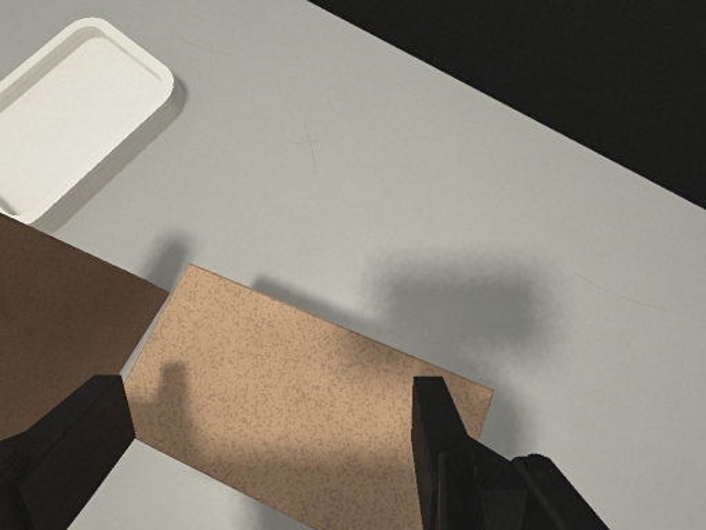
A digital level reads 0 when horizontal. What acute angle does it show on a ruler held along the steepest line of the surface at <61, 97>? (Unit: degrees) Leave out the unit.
0

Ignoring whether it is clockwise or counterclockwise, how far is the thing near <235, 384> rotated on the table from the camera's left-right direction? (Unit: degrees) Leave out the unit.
23

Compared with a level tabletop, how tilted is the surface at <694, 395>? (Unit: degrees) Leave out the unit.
0

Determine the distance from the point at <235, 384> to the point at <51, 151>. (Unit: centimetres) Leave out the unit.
20.1

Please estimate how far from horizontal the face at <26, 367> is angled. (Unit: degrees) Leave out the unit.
90

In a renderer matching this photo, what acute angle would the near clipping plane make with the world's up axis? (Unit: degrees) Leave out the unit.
74

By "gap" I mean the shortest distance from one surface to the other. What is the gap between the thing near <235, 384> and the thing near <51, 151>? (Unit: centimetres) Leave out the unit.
11.0

